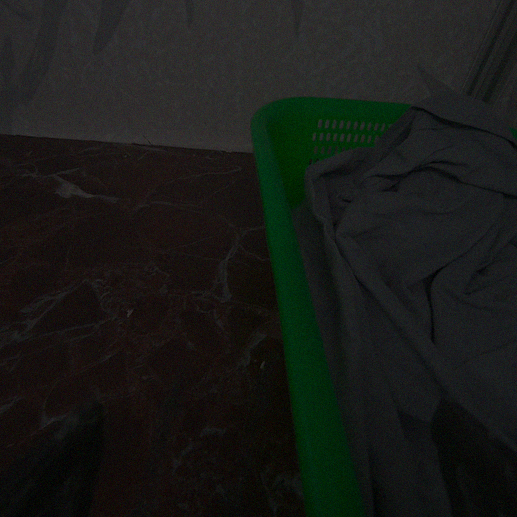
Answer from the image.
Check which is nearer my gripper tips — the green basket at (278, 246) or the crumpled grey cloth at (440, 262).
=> The green basket is the closer one.
